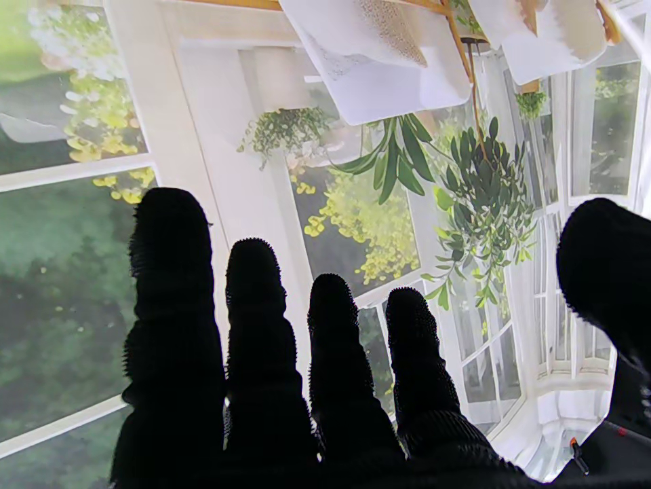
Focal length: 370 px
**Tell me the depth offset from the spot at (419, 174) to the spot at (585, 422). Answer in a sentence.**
The depth gap between the spot at (419, 174) and the farther spot at (585, 422) is 377 millimetres.

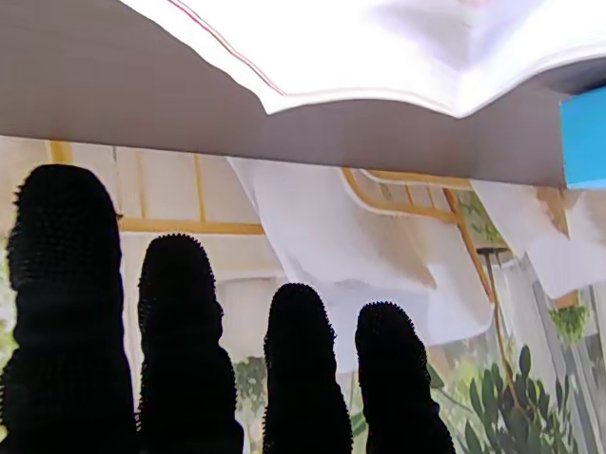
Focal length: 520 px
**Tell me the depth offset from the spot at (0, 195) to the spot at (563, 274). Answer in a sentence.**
The depth gap between the spot at (0, 195) and the farther spot at (563, 274) is 523 millimetres.

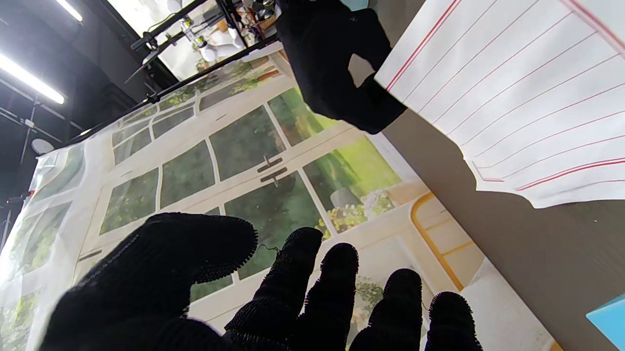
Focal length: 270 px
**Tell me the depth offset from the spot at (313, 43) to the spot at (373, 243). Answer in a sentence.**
The depth gap between the spot at (313, 43) and the farther spot at (373, 243) is 276 millimetres.

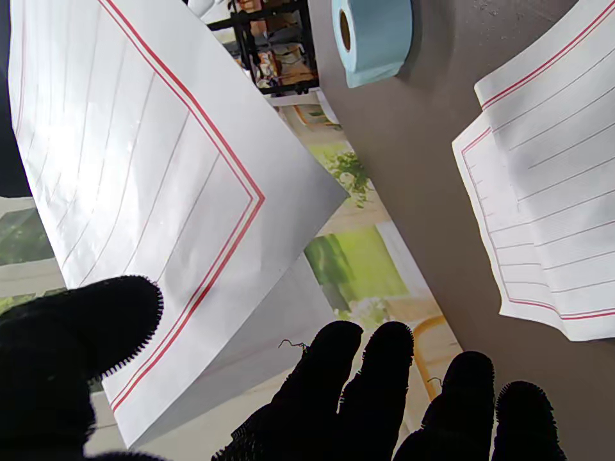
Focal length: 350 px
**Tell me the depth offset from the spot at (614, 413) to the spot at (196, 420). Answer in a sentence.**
The depth gap between the spot at (614, 413) and the farther spot at (196, 420) is 197 millimetres.

